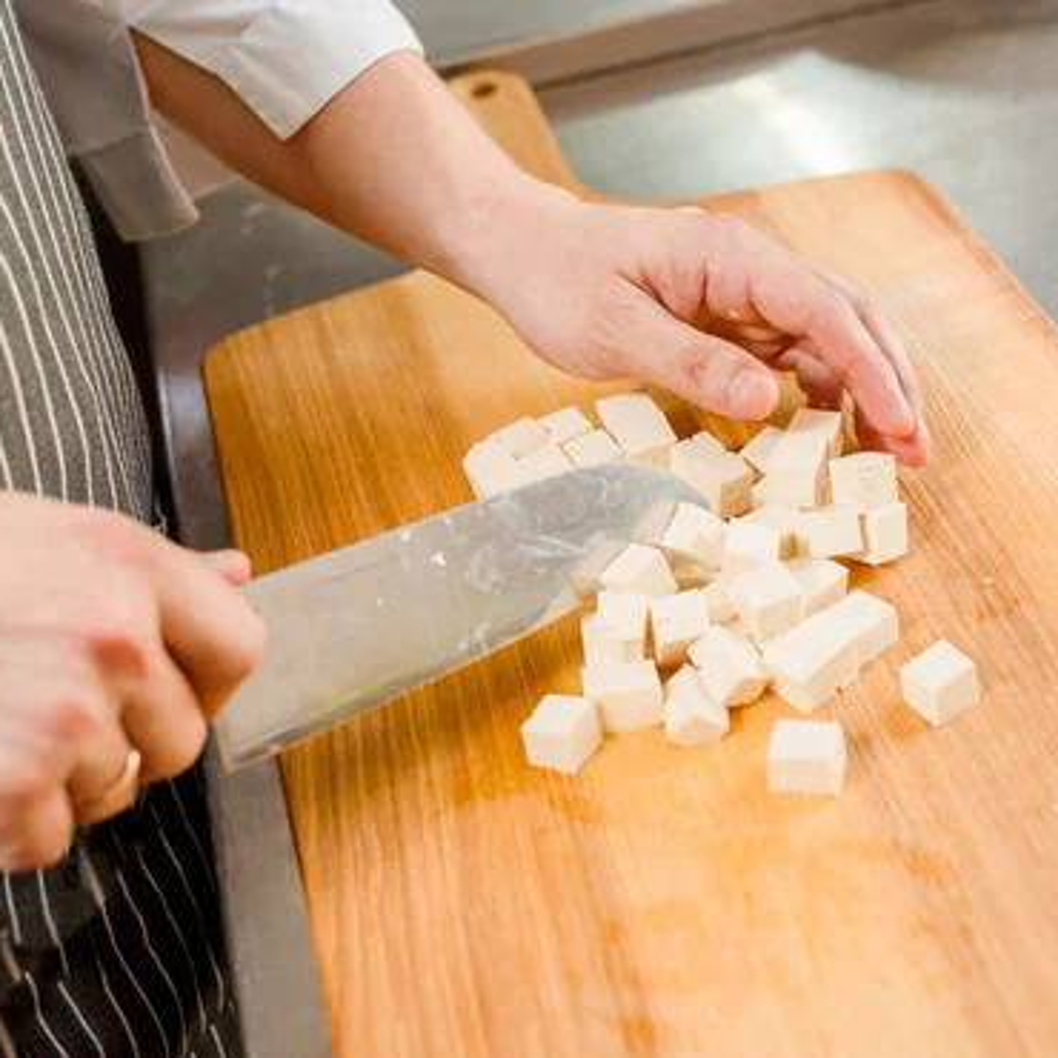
**How wide should I open the fingers to get around the chef's knife seen at 433,601? No need to be exact.**
Somewhere near 50 mm.

**Estimate depth: the chef's knife seen at 433,601. No need to be exact.**
Somewhere near 794 mm.

